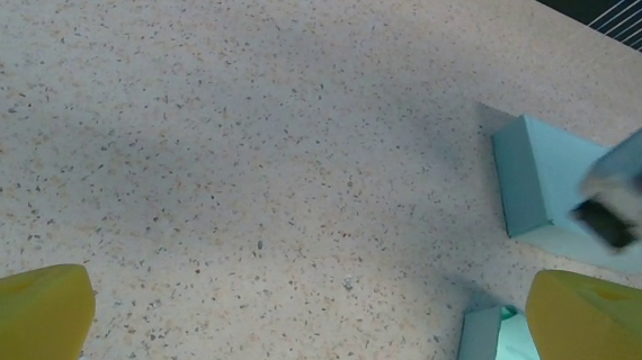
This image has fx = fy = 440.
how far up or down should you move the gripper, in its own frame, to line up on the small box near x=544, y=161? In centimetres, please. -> 11.8 cm down
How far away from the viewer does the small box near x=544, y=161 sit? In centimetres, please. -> 36.7 cm
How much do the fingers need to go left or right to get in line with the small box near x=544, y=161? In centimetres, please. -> 19.8 cm right
